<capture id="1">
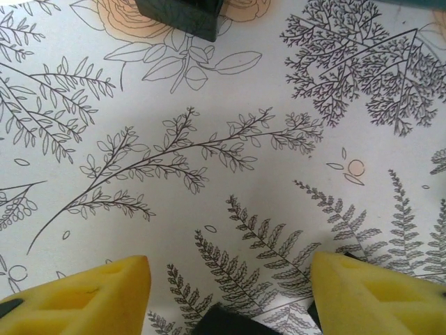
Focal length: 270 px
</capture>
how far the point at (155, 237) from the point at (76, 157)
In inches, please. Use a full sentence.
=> As the crow flies, the point at (155, 237) to the point at (76, 157) is 1.8 inches.
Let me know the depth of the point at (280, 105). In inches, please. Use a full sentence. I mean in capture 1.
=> The range from the camera to the point at (280, 105) is 4.5 inches.
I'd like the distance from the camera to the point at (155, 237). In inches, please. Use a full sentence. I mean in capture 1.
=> The distance from the camera to the point at (155, 237) is 4.4 inches.
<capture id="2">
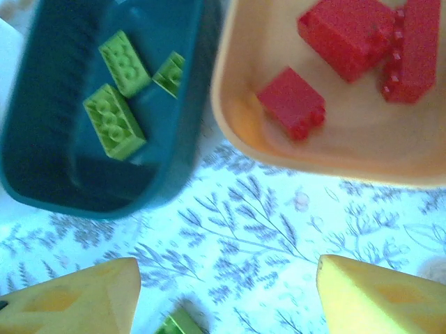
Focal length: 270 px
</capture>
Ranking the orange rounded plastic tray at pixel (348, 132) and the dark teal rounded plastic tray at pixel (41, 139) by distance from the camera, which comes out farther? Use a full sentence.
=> Out of the orange rounded plastic tray at pixel (348, 132) and the dark teal rounded plastic tray at pixel (41, 139), the one further from the camera is the dark teal rounded plastic tray.
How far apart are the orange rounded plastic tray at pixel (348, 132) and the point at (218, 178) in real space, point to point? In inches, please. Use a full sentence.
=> Measured point to point, the orange rounded plastic tray at pixel (348, 132) and the point at (218, 178) are 4.3 inches apart.
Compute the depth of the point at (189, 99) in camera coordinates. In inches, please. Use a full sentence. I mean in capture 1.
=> The camera sees the point at (189, 99) at a depth of 4.4 inches.
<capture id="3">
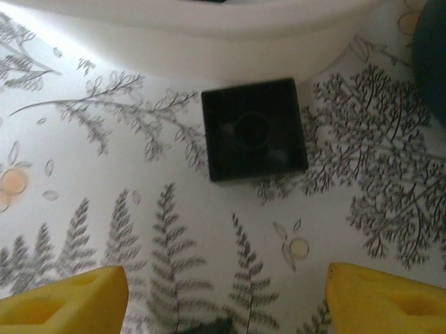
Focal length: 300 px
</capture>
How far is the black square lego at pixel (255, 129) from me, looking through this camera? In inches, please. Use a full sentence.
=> Along the camera's viewing axis, the black square lego at pixel (255, 129) is 3.9 inches out.
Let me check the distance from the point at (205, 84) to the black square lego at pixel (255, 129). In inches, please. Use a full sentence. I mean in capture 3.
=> The straight-line distance between the point at (205, 84) and the black square lego at pixel (255, 129) is 1.6 inches.
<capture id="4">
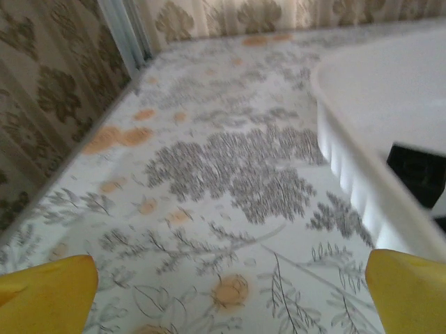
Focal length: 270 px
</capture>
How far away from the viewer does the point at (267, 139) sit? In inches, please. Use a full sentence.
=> From where the picture was taken, the point at (267, 139) is about 9.6 inches away.
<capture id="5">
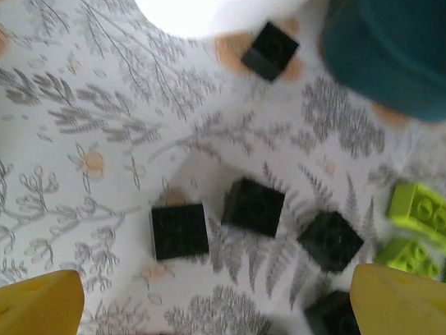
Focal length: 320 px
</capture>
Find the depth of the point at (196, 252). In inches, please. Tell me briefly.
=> The scene depth at the point at (196, 252) is 7.4 inches.
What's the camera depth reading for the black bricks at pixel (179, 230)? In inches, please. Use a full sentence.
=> The image puts the black bricks at pixel (179, 230) at a depth of 7.4 inches.
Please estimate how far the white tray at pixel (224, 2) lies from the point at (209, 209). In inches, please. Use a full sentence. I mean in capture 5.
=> The 3D distance between the white tray at pixel (224, 2) and the point at (209, 209) comes to 5.1 inches.
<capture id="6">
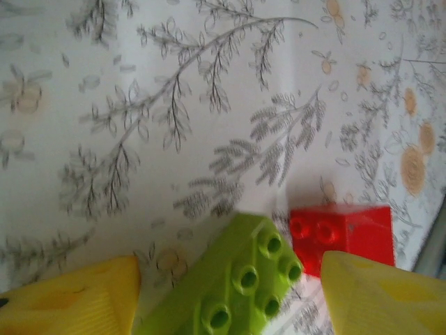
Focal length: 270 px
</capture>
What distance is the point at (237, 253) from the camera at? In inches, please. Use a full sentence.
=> The point at (237, 253) lies at roughly 3.7 inches from the camera.
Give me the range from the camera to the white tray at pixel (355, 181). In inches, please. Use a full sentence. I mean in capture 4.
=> Measured from the camera, the white tray at pixel (355, 181) is 5.5 inches away.
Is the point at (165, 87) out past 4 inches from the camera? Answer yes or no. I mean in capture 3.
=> yes
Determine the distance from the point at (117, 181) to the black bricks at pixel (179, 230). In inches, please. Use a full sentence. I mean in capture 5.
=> Measured point to point, the point at (117, 181) and the black bricks at pixel (179, 230) are 2.1 inches apart.
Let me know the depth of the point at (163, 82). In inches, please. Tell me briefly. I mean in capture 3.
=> The point at (163, 82) is at a depth of 5.1 inches.
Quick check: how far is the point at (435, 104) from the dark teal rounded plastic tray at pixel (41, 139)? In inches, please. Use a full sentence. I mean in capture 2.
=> The point at (435, 104) and the dark teal rounded plastic tray at pixel (41, 139) sit about 12.9 inches from each other.
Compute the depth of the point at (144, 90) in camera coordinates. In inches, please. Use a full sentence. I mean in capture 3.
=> Seen from the camera, the point at (144, 90) lies at a depth of 5.1 inches.
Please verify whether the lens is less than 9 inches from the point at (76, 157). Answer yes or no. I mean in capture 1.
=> yes
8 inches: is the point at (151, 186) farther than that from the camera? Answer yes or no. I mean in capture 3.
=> no
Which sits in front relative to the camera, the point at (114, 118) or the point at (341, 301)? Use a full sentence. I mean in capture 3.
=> From the camera's viewpoint, the closer of the point at (114, 118) and the point at (341, 301) is the point at (341, 301).
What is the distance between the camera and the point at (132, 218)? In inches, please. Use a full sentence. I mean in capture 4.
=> As far as I can tell, the point at (132, 218) is 8.0 inches from the camera.
